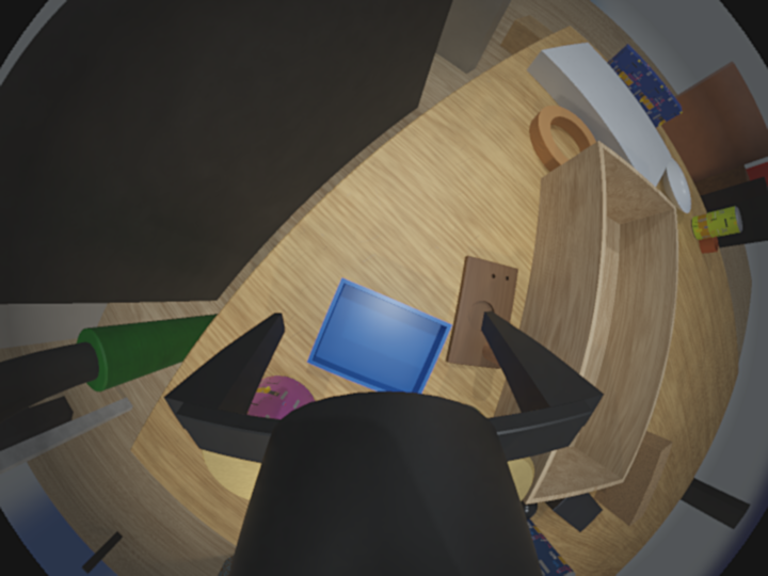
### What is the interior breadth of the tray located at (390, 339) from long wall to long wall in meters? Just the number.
0.075

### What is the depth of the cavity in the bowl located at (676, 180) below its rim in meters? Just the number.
0.030

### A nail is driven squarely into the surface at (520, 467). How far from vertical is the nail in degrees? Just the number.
0

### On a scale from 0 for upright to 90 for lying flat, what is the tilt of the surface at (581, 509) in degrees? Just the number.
90

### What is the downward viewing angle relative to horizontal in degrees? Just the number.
85

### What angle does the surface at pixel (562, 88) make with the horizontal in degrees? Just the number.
90

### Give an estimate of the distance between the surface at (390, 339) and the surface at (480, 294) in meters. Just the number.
0.098

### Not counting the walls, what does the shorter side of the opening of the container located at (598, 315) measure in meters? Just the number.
0.148

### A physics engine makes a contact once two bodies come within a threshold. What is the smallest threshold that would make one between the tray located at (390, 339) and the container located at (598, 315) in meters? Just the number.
0.087

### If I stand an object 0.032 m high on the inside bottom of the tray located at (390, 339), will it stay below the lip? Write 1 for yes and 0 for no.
0

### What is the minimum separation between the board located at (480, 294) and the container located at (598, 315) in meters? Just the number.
0.016

